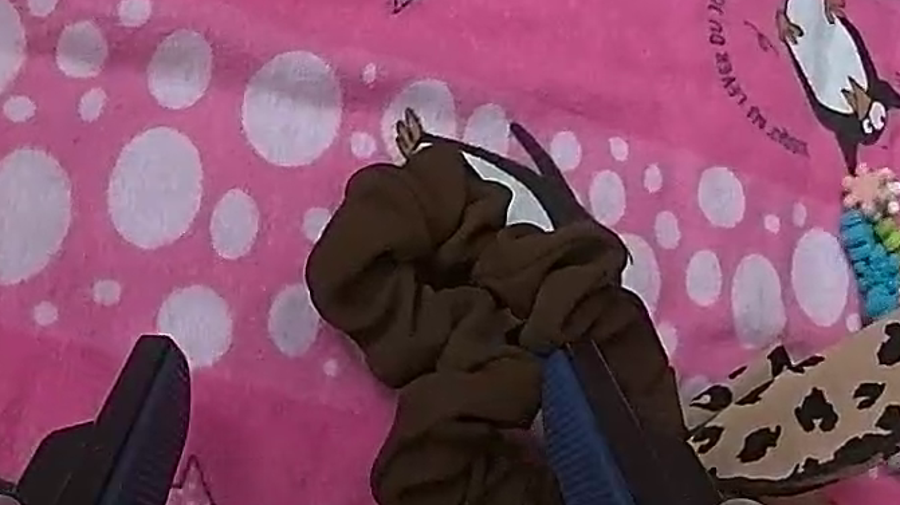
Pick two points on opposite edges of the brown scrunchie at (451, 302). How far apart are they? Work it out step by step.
True size ≈ 4.3 cm
Edge pixels: (378, 378), (621, 286)
Size in the image = sqrt((621 - 378)^2 + (378 - 286)^2) = 260 px
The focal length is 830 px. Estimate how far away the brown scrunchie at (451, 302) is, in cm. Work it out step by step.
Distance from the camera = focal length * true size / size in the image = 830 * 4.3 / 260 = 13.7 cm
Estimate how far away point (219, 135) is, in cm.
15.0
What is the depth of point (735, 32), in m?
0.187
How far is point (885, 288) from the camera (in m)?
0.173
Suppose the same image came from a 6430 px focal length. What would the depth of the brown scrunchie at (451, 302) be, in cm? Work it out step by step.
Distance from the camera = focal length * true size / size in the image = 6430 * 4.3 / 260 = 106.3 cm
